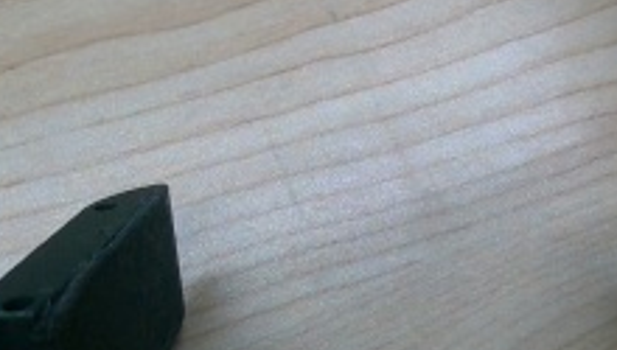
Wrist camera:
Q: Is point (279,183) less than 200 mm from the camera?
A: yes
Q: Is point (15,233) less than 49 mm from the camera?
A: no
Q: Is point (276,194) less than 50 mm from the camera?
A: no
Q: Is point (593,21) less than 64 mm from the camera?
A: no
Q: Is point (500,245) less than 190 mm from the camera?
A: yes
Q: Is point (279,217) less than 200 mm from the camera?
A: yes
